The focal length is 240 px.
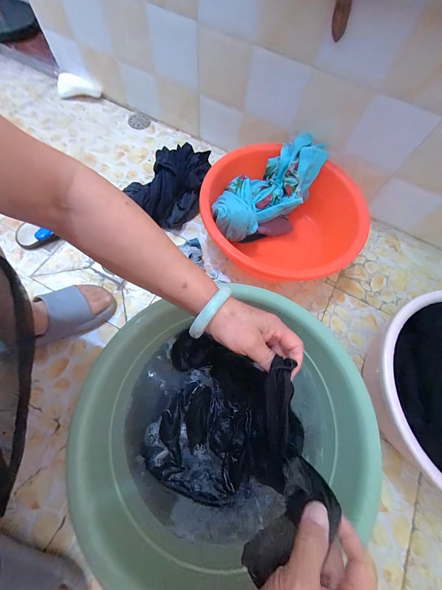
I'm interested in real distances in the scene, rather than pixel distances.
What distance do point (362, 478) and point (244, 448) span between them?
17.6 centimetres

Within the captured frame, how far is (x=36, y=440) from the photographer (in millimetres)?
461

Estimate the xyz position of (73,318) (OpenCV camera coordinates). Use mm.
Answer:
(-317, 50, 507)

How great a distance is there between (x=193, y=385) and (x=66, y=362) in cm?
29.6

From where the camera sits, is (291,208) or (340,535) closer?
(340,535)

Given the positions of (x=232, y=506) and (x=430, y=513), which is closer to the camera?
(x=232, y=506)

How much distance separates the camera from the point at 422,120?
1.873ft

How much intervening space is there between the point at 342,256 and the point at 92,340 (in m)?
0.587

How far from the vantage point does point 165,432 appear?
414 millimetres

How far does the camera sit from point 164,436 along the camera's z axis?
413mm

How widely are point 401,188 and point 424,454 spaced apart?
61.8 centimetres

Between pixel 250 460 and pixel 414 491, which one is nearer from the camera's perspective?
pixel 250 460

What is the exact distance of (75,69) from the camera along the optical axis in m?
0.688

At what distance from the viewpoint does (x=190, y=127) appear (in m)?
0.738

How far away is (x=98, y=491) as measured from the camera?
337mm

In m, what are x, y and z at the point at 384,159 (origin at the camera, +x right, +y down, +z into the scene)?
(0.470, -0.389, 0.679)

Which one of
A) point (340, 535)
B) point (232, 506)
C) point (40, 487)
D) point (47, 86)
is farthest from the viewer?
point (47, 86)

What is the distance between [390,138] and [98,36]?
80.2 centimetres

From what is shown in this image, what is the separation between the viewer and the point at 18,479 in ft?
1.440

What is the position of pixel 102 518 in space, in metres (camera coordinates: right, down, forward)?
(-0.162, 0.305, 0.322)

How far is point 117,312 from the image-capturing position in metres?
0.572

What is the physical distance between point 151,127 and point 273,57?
0.399 metres

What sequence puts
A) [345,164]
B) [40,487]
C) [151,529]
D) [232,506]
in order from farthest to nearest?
[345,164]
[40,487]
[232,506]
[151,529]
